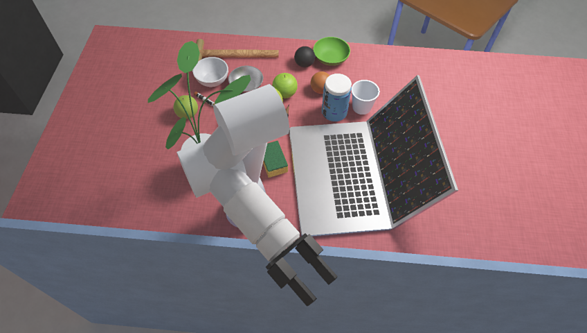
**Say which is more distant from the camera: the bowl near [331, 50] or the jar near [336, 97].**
The bowl.

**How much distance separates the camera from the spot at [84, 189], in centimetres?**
Around 118.7 cm.

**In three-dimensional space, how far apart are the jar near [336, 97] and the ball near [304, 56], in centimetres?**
Around 23.3 cm.

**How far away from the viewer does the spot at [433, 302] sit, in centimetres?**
Around 110.9 cm.

